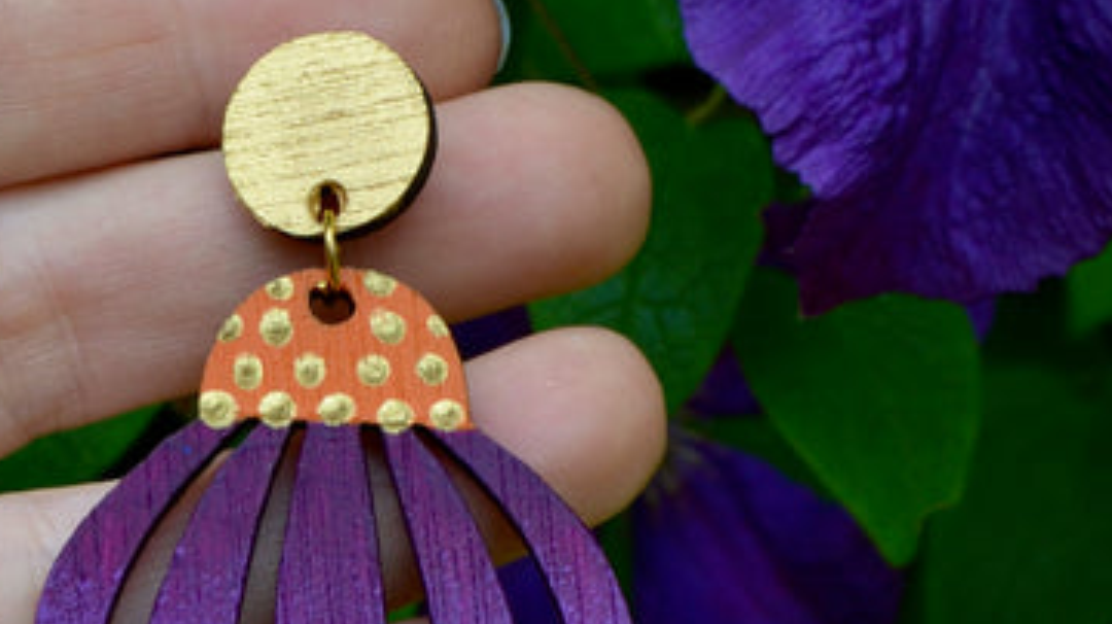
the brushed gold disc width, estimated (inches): 0.6
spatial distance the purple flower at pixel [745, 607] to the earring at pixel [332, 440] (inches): 2.2
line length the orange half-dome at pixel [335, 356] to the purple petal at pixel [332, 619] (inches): 0.8
